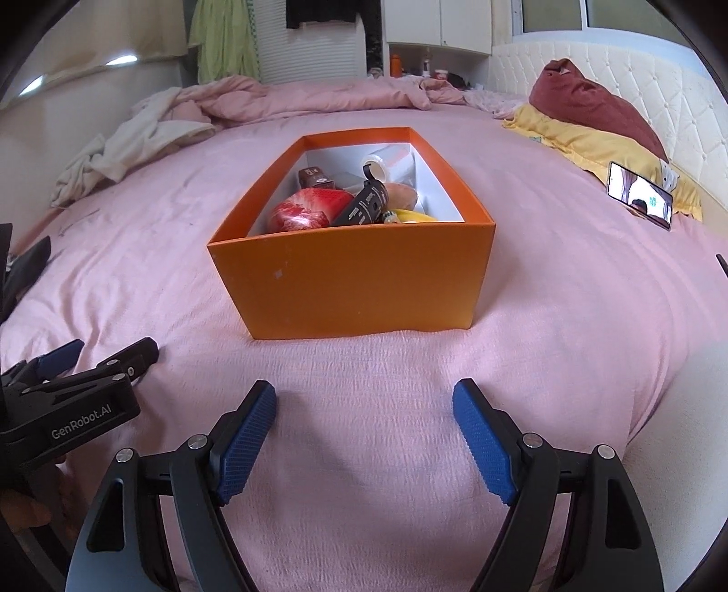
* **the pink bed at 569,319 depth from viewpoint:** 14.6 centimetres
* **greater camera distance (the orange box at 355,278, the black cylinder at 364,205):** The black cylinder
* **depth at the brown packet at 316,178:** 22.4 centimetres
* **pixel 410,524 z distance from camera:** 8.3 centimetres
